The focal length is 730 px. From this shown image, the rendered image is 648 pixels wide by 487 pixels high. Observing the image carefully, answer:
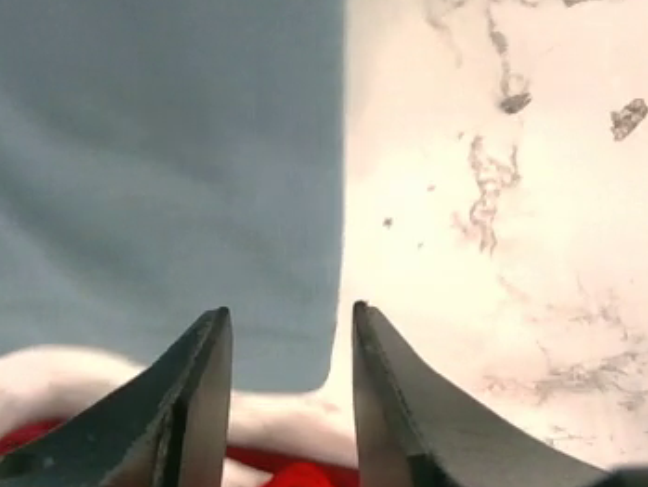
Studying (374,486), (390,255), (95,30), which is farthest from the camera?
(390,255)

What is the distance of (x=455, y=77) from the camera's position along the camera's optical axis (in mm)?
147

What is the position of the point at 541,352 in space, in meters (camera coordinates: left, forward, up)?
(-0.067, 0.227, -0.033)

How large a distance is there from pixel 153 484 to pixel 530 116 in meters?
0.116

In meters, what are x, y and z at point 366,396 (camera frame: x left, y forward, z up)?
(-0.006, 0.104, -0.022)

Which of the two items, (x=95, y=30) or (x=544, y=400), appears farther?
(x=544, y=400)

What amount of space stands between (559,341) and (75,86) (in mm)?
156

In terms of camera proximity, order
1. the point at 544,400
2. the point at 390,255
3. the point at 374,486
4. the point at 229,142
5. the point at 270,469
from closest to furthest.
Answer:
the point at 374,486, the point at 229,142, the point at 390,255, the point at 544,400, the point at 270,469

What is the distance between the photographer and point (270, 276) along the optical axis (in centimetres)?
19.8

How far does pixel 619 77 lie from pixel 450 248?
0.199 ft

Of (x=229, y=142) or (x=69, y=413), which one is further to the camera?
(x=69, y=413)

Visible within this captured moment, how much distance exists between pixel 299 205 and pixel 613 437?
0.552 ft

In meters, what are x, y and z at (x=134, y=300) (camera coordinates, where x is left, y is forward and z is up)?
(0.054, 0.206, -0.016)

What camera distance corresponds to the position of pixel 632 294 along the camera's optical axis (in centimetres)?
20.4

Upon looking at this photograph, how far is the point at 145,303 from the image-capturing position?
0.208 m

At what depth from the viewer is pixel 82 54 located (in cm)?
14.3

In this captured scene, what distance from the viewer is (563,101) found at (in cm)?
15.2

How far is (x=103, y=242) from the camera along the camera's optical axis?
0.188 meters

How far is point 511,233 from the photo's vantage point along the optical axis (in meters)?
0.184

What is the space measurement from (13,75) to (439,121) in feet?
0.294

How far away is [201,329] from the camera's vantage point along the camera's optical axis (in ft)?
0.410

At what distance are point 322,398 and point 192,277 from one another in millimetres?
78

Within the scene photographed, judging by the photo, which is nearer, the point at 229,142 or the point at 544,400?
the point at 229,142
